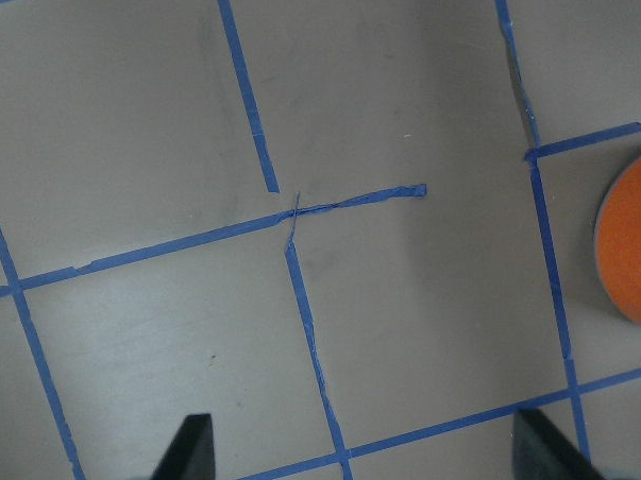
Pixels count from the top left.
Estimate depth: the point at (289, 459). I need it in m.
I'd say 0.476 metres.

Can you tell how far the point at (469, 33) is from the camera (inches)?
Approximately 17.3 inches.

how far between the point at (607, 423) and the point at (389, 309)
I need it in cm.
approx 25.6 centimetres

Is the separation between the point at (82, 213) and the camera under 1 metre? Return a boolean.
True

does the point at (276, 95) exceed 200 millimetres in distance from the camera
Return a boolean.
True

